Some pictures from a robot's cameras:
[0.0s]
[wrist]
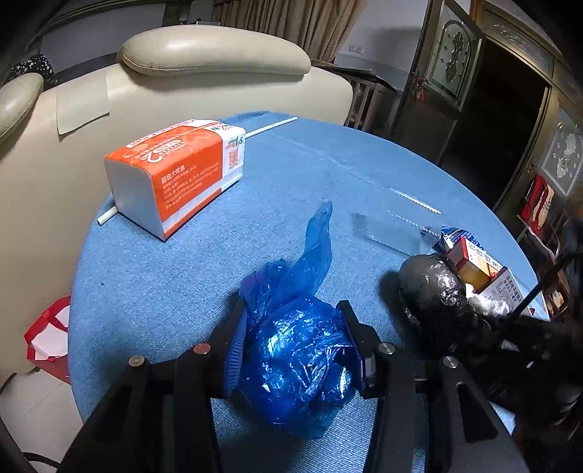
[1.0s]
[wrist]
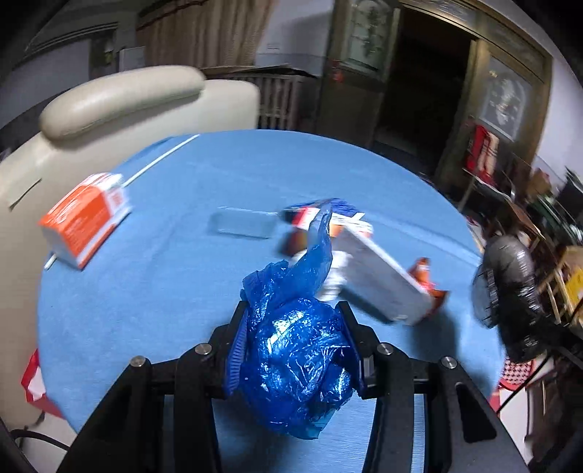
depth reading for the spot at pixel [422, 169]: 255.7 centimeters
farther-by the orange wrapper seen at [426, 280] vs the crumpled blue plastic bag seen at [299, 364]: 13.8 centimeters
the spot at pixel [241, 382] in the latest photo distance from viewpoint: 7.8 centimeters
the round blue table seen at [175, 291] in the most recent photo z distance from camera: 21.0 centimeters
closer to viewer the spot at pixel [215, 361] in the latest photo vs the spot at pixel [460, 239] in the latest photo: the spot at pixel [215, 361] in the latest photo
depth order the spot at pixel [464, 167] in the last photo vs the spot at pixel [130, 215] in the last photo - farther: the spot at pixel [464, 167] in the last photo
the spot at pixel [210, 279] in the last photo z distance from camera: 22.9 centimeters
